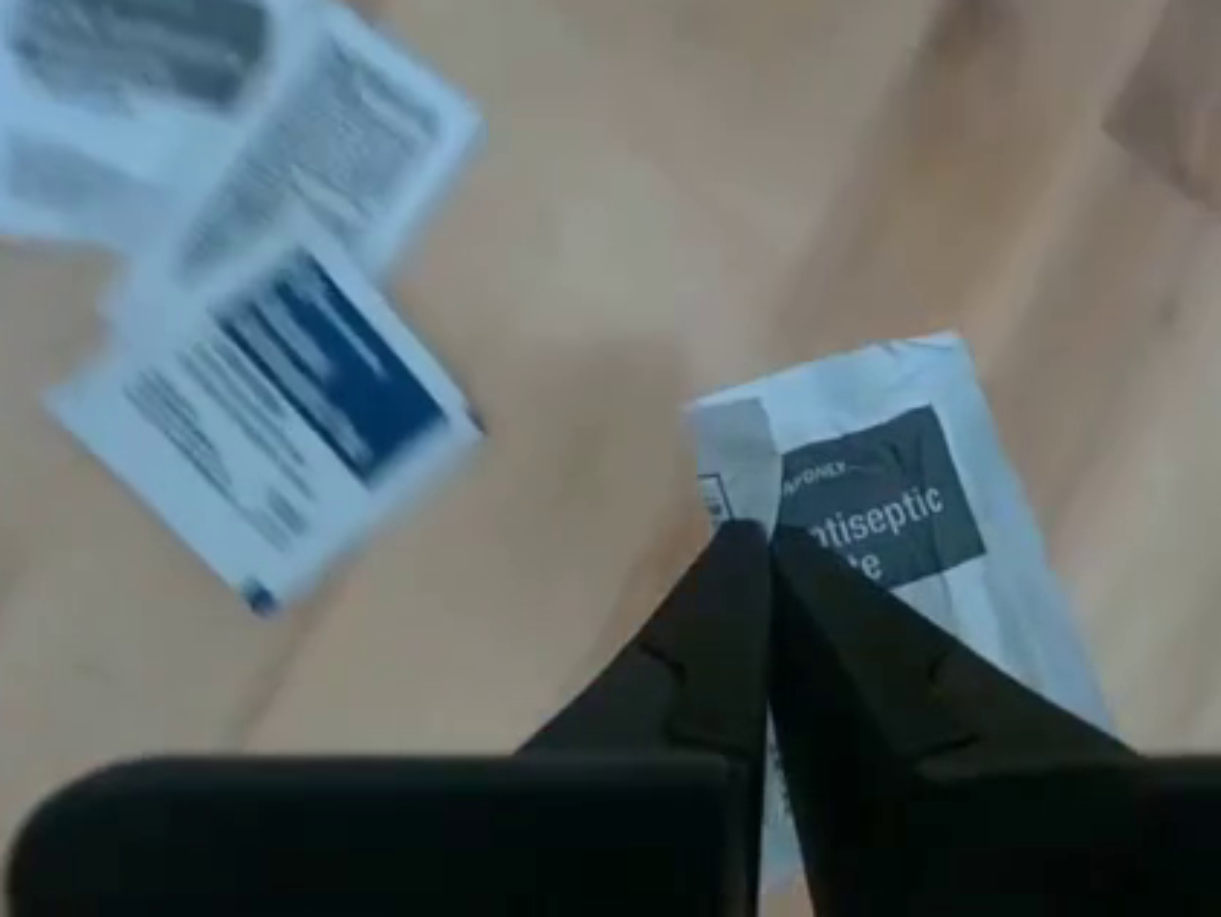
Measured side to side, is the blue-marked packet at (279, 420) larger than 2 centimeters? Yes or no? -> Yes
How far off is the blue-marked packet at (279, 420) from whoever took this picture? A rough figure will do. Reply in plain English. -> Estimated at 15 centimeters.
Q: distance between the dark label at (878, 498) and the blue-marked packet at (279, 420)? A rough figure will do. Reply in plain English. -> Approximately 10 centimeters.
